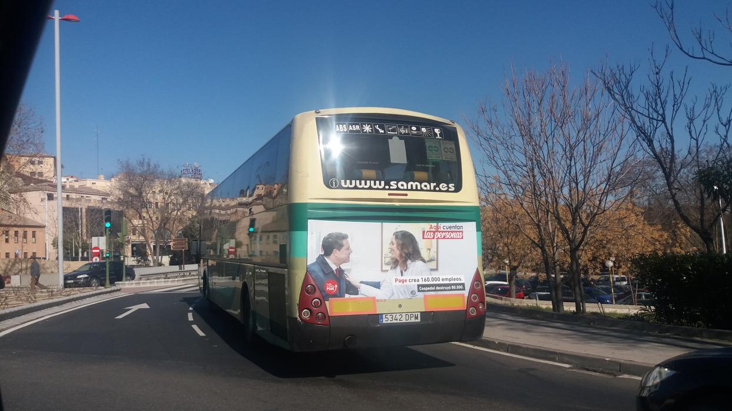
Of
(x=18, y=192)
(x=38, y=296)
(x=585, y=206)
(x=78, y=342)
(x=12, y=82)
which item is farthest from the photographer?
(x=18, y=192)

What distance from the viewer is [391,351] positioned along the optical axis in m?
10.1

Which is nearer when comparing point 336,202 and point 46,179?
point 336,202

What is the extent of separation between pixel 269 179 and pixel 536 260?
2860cm

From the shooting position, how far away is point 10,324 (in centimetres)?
1416

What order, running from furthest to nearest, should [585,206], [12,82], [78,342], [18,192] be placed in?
[18,192], [585,206], [78,342], [12,82]

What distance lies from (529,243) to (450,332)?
2626cm

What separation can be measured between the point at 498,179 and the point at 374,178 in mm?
9579

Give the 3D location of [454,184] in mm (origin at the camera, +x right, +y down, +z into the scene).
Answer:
(1297, -314, 8109)

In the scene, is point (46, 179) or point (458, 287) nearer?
point (458, 287)

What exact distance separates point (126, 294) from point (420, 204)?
2335 centimetres

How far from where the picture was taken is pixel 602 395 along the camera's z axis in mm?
6668

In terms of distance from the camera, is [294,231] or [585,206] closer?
[294,231]

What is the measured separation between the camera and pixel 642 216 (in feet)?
106

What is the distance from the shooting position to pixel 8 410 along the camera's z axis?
6191 millimetres

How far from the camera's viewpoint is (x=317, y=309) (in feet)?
23.6

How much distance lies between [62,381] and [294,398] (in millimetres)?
3374

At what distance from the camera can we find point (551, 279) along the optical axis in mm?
16641

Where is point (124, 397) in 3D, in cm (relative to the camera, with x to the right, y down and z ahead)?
(-294, 234, 678)

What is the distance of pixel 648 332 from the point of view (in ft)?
34.6

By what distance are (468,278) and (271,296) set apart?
296 centimetres

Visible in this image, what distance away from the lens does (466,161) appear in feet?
27.2

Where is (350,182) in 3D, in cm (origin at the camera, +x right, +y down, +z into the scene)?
(-21, -32, 759)
